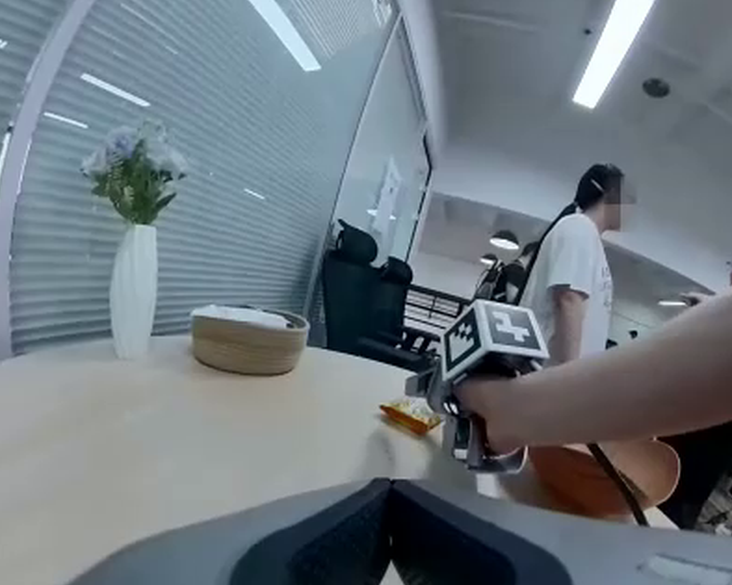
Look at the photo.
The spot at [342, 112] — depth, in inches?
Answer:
44.4 in
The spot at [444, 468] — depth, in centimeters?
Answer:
29.0 cm
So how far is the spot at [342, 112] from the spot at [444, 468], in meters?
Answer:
1.306 m
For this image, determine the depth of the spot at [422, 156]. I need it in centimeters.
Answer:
280.6 cm
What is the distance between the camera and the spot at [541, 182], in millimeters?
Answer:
2895 mm
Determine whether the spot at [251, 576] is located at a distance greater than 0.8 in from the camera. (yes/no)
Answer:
yes
